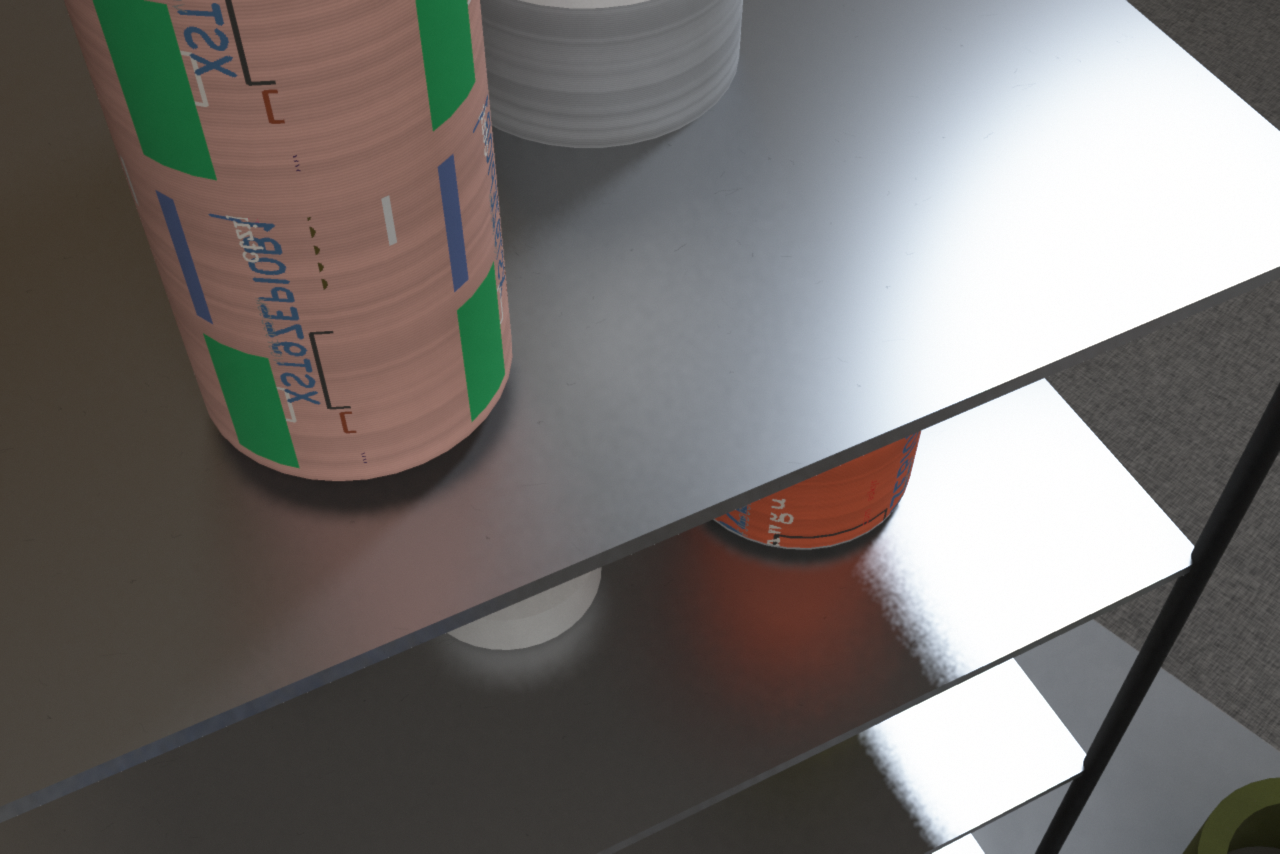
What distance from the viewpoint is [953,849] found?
0.693 meters

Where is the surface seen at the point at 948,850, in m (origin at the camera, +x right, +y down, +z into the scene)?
(0.141, 0.194, 0.693)

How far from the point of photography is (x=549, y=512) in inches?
11.65

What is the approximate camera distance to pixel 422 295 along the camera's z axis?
26.3 centimetres

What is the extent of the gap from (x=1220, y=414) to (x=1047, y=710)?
116.7cm

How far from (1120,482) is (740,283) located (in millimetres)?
197

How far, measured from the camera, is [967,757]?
1.866 ft

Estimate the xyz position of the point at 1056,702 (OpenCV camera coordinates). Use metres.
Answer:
(0.206, 0.136, 0.745)

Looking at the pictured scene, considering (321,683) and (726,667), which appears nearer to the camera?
(321,683)

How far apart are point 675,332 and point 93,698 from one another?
138mm

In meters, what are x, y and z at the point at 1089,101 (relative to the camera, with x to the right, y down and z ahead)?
(0.111, -0.081, 0.374)

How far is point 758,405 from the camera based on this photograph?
313mm

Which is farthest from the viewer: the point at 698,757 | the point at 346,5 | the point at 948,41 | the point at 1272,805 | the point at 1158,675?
the point at 1158,675

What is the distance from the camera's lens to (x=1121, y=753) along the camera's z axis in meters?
0.729

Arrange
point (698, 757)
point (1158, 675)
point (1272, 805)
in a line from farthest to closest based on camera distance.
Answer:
1. point (1158, 675)
2. point (1272, 805)
3. point (698, 757)

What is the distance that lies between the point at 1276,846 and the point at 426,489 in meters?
0.552

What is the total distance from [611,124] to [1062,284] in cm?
11.0

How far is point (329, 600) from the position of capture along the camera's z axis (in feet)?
0.929

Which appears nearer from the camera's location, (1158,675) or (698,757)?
(698,757)

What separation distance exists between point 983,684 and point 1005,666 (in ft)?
0.041

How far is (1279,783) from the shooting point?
667 millimetres

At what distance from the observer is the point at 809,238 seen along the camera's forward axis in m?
0.344
